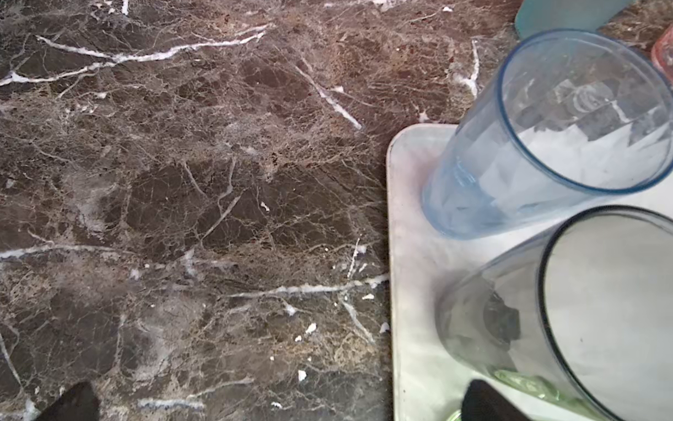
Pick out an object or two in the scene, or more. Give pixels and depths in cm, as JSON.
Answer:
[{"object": "cream tray", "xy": [409, 212], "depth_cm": 31.8}]

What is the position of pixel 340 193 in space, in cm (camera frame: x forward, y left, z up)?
(31.8, -0.1, 1.4)

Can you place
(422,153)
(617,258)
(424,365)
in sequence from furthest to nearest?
(422,153) > (424,365) > (617,258)

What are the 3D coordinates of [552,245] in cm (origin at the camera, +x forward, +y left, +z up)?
(17.1, -8.6, -1.3)

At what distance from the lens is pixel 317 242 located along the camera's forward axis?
0.997 feet

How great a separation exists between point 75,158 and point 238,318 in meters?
0.195

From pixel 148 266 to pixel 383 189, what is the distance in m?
0.202

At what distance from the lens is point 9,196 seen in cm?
27.5

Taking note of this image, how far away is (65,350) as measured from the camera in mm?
253

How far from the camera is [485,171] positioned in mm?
214

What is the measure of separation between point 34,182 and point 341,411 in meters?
0.303

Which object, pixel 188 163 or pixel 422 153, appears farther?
pixel 422 153

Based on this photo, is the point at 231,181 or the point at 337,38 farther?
the point at 337,38

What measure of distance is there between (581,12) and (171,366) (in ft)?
1.372

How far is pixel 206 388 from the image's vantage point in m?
0.263

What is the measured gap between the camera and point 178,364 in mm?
264

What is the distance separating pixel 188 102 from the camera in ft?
1.054

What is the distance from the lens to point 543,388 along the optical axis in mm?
183
